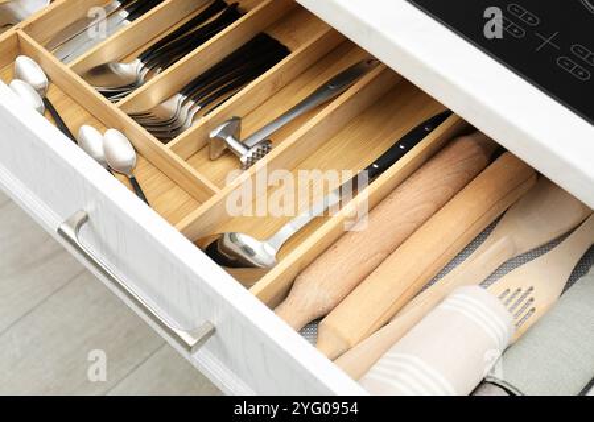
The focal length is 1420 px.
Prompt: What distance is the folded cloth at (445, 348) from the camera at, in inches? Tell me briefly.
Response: The distance from the camera to the folded cloth at (445, 348) is 49.1 in.

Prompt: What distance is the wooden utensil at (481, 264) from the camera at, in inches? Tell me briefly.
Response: The distance from the camera to the wooden utensil at (481, 264) is 54.7 in.

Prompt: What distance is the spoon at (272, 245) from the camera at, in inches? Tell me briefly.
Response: The distance from the camera to the spoon at (272, 245) is 56.1 in.

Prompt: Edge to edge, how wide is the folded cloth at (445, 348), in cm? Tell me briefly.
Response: Measured across, the folded cloth at (445, 348) comes to 7.7 cm.

